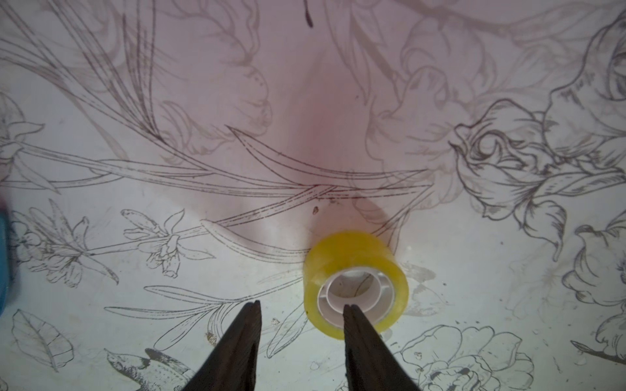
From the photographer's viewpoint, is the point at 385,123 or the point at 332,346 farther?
the point at 332,346

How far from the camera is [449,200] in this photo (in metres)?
0.102

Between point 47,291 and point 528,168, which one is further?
point 47,291

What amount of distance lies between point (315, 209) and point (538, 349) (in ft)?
0.554

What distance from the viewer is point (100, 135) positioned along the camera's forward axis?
0.090 metres

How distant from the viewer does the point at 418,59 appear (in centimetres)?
8.2

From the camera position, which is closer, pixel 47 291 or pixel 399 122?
pixel 399 122

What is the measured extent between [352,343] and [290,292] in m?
0.042

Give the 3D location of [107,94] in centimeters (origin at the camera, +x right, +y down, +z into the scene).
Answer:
(-7.7, -3.6, 8.5)

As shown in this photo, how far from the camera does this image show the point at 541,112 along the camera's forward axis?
0.293 feet

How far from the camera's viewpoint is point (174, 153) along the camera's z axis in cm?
9.3

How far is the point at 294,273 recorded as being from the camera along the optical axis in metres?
0.115

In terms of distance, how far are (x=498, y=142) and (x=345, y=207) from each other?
0.069 meters

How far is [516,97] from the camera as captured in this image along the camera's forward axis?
0.087 meters

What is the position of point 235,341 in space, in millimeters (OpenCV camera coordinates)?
(-22, 45, 70)

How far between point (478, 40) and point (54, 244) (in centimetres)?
20.5

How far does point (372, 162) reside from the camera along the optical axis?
95 millimetres
